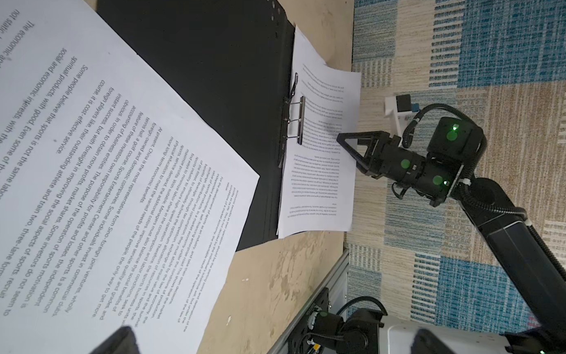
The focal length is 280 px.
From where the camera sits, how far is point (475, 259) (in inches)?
27.05

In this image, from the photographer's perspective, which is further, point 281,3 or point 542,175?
point 542,175

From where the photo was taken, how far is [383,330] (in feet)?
1.597

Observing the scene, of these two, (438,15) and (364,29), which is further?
(364,29)

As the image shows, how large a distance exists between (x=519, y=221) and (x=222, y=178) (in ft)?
1.434

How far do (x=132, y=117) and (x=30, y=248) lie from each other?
10.2 cm

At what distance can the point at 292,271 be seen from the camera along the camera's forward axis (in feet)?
1.605

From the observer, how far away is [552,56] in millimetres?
595

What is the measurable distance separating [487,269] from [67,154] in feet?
2.773

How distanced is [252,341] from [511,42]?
2.564 feet

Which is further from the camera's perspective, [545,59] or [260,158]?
[545,59]

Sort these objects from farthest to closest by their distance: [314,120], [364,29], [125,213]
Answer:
[364,29] → [314,120] → [125,213]

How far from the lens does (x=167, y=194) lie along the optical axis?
0.795ft

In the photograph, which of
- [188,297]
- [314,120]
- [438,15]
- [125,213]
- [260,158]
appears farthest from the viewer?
[438,15]

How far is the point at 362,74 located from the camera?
30.74 inches

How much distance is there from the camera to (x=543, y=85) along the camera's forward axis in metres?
0.605

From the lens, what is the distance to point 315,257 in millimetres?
582

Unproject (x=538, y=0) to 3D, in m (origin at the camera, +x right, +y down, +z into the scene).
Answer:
(0.542, -0.349, 0.598)

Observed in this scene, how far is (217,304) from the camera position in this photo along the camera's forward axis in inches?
12.37

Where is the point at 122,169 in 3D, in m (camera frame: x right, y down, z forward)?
(-0.121, -0.005, 0.206)

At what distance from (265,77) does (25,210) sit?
280 millimetres

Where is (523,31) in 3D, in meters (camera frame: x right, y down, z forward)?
(0.525, -0.295, 0.614)

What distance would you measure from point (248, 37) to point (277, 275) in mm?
323
